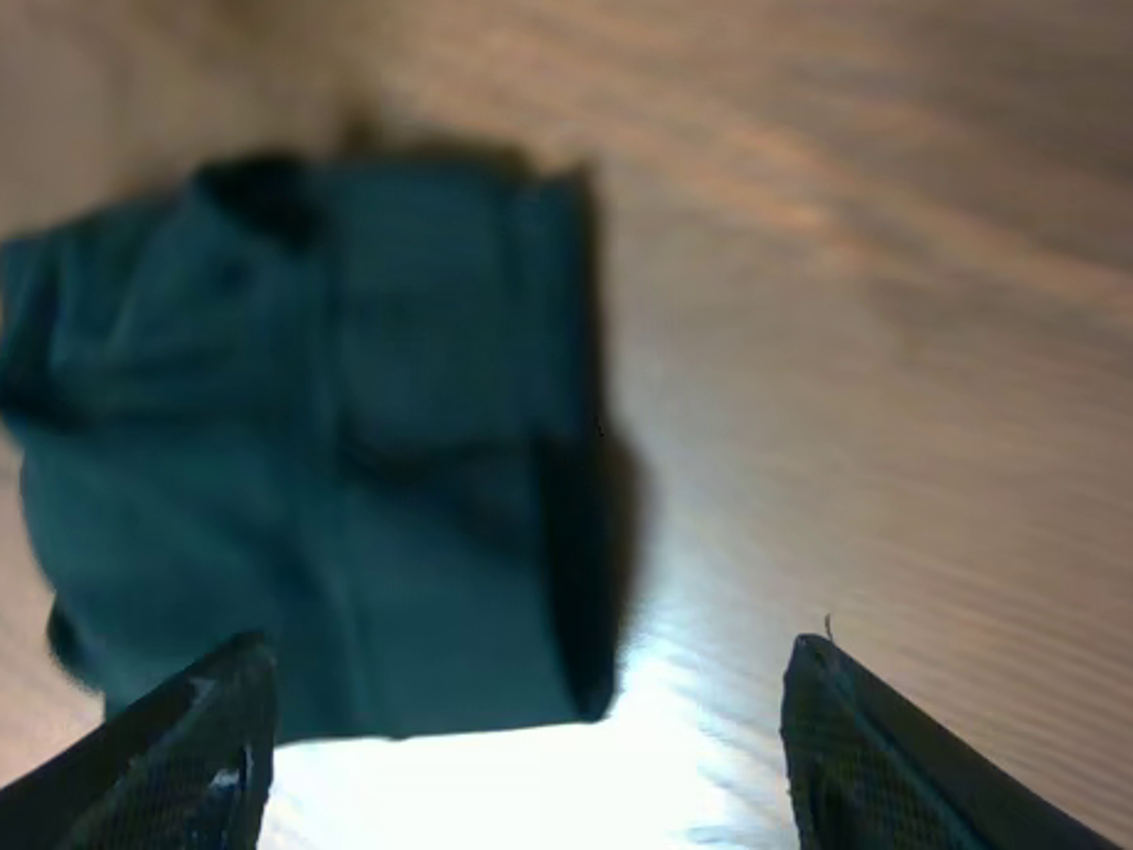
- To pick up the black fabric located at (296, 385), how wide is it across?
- Approximately 18.9cm
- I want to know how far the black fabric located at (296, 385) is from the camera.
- Approximately 25.3cm
